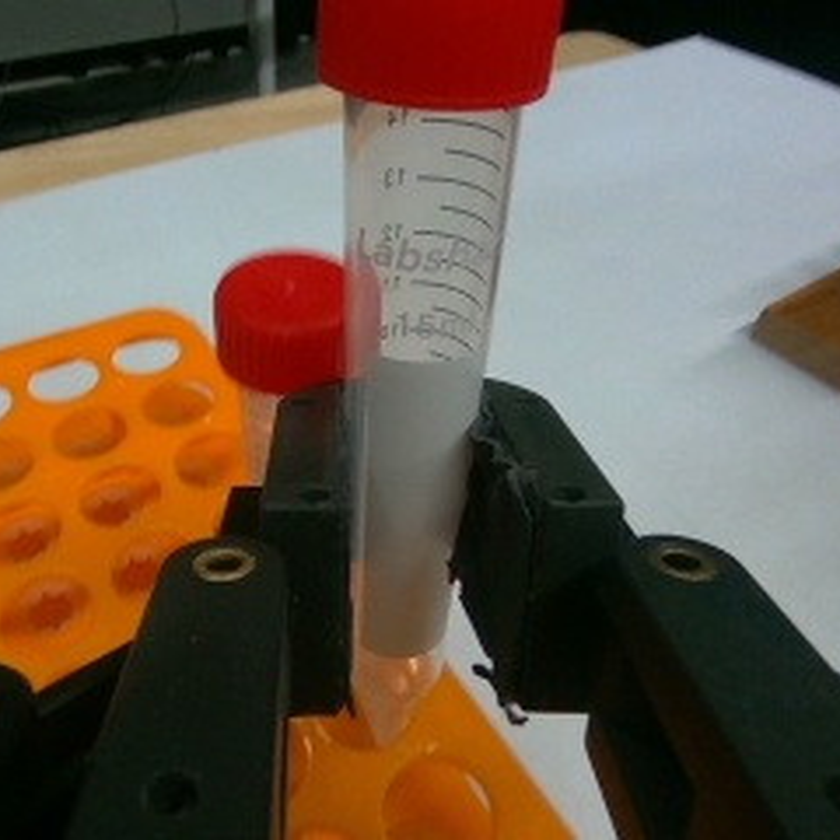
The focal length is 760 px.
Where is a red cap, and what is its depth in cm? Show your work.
Location: (421, 54)
Edge pixels: (320, 54), (551, 54)
Size in pixels = 551 - 320 = 231 px
Physical size: about 1.8 cm
Depth = focal length * physical size / size in pixels = 760 * 1.8 / 231 = 5.9 cm
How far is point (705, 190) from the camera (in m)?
0.391
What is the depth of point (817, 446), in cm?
25.7
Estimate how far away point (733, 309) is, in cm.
31.5
